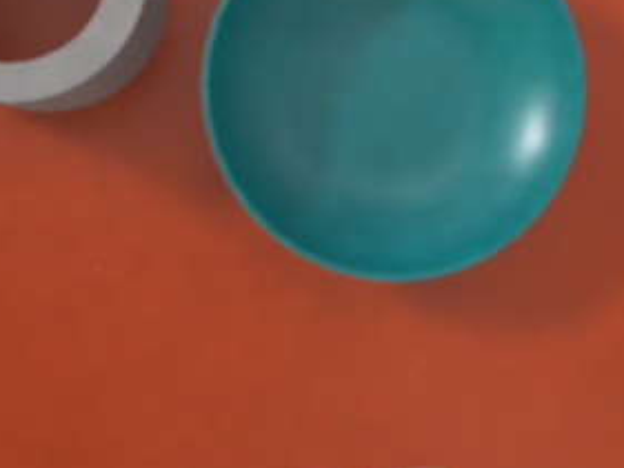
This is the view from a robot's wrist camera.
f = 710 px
What's the distance from my viewpoint to the bowl located at x=391, y=87? A rough figure will do. Tell me briefly.
Around 0.33 metres.
What's the distance from my viewpoint to the point at x=385, y=415? A rough figure will do. Tell me briefly.
Around 0.35 metres.
What's the distance from my viewpoint to the point at x=376, y=147? A rough figure will do. Tell me briefly.
Around 0.33 metres.
What's the distance from my viewpoint to the point at x=398, y=238? A rough figure will do. Tell me briefly.
Around 0.32 metres.
